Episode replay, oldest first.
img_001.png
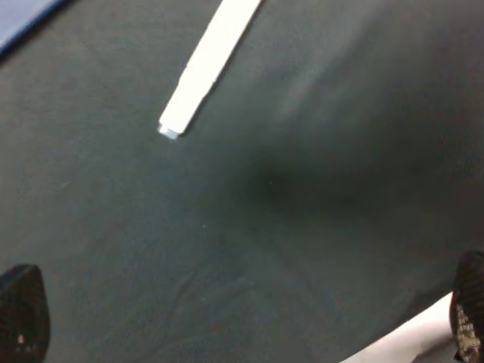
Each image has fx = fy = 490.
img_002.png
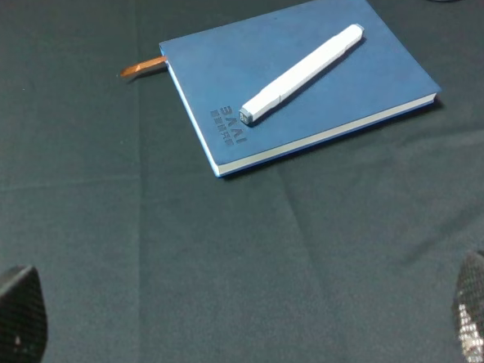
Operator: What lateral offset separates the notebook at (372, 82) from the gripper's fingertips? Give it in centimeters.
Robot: right: 12 centimeters
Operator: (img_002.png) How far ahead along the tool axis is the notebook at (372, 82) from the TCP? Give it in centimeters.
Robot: about 33 centimeters
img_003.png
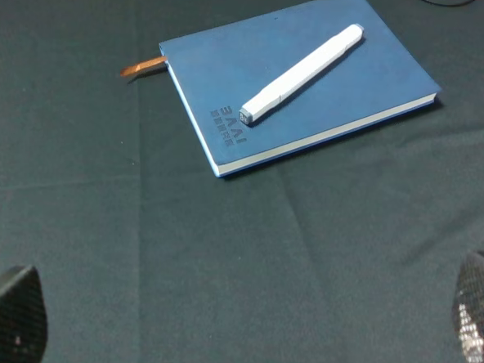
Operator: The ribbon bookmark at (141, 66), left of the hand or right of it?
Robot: left
